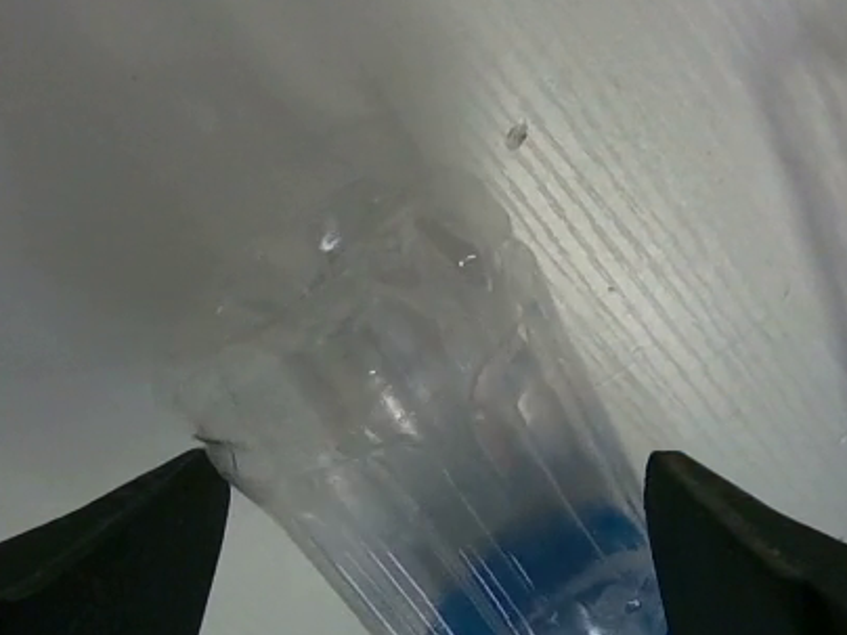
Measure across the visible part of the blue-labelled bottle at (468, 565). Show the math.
Physical span ≈ 7.6 cm
Opposite edges: (371, 632), (624, 459)
Apparent span = √((624 - 371)² + (632 - 459)²) = 306 px
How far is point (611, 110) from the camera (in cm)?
16.6
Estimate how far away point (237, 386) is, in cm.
17.4
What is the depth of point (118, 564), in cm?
10.5
